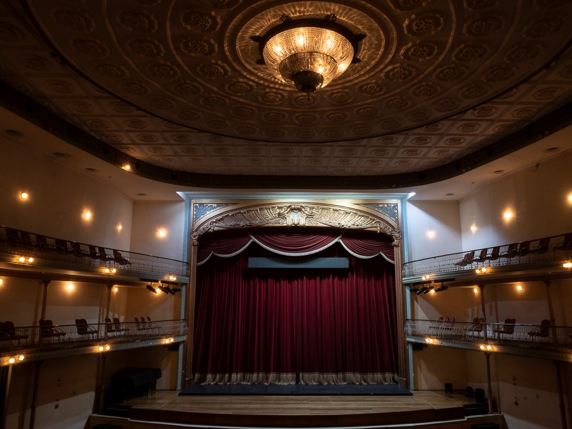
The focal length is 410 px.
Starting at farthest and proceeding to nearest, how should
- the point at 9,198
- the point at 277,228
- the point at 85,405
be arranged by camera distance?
the point at 277,228, the point at 85,405, the point at 9,198

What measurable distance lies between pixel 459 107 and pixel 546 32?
2.85 meters

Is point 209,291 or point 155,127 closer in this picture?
point 155,127

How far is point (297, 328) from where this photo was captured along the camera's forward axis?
53.8ft

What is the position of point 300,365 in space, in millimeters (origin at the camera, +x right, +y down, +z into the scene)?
(577, 5819, 16022)

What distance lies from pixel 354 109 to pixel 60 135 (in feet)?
23.4

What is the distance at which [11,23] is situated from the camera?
6735 mm

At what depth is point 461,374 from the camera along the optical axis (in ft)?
49.1

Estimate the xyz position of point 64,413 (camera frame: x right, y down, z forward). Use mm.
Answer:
(-6307, 5673, 11985)

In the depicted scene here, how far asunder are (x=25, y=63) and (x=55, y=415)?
9350mm

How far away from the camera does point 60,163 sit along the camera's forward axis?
12.2m

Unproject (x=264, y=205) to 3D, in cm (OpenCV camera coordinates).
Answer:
(-84, -35, 1608)

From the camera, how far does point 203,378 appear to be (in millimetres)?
15722

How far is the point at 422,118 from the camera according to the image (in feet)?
33.1

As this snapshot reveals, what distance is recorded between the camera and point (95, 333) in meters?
13.1

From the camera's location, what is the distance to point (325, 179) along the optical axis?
15.0 metres

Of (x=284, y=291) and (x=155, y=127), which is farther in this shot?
(x=284, y=291)

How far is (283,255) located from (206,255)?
9.83ft

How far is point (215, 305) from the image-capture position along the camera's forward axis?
16447mm

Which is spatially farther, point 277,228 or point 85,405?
point 277,228

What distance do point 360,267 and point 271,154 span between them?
21.8 feet

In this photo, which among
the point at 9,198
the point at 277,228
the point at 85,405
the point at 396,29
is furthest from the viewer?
the point at 277,228

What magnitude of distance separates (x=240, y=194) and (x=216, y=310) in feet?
15.4
